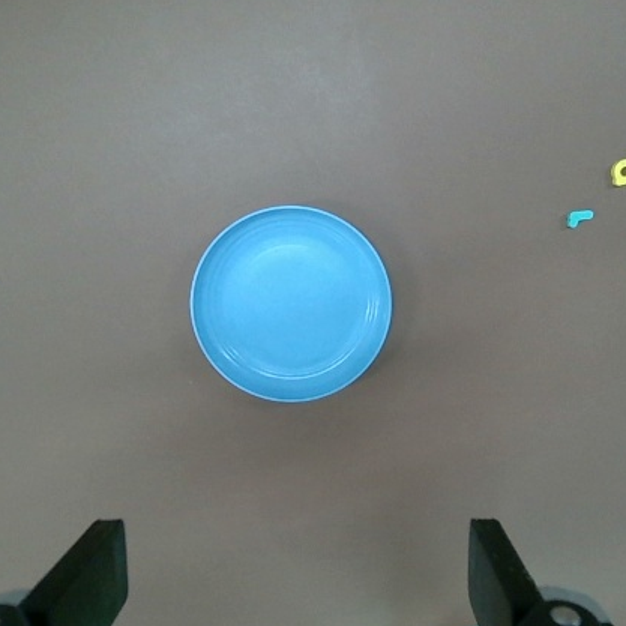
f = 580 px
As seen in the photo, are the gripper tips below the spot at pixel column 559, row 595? no
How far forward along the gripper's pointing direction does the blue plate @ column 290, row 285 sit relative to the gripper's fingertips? 43.0 centimetres
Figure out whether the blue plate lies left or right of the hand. left
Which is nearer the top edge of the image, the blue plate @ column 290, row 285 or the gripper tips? the blue plate @ column 290, row 285
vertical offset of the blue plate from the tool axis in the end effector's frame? 5.0 centimetres up
